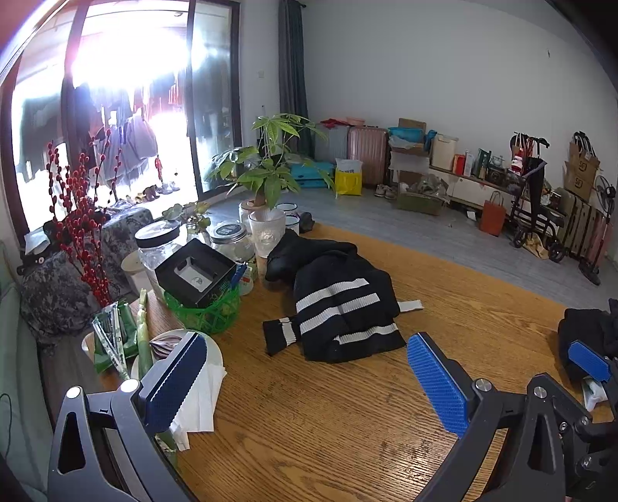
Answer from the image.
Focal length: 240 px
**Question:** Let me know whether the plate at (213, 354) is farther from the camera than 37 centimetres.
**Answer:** no

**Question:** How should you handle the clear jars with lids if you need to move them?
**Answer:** Grip them gently around the body and keep them upright, as they may be breakable.

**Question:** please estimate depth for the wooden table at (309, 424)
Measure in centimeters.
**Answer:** 22.8 centimetres

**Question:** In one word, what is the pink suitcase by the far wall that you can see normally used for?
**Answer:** Travel

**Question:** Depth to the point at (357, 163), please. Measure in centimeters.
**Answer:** 205.3 centimetres

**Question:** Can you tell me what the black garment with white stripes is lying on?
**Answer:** The wooden table

